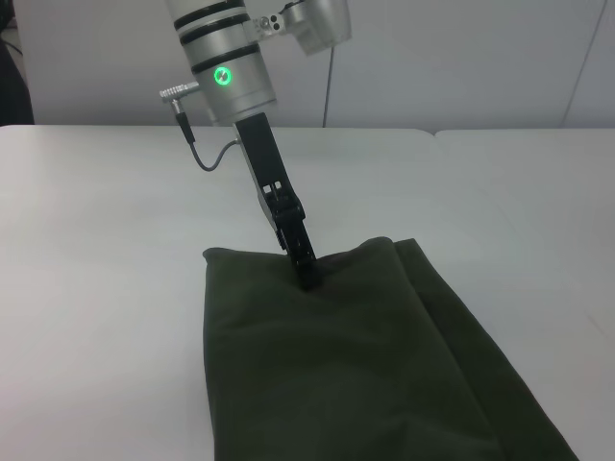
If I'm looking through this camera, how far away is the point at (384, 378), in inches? 17.5
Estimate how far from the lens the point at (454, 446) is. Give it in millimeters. 400
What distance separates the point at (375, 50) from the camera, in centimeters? 81.4
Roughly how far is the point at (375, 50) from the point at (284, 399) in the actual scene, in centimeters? 55.4
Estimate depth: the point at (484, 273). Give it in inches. 22.7
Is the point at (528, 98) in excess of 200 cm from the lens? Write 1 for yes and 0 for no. 0
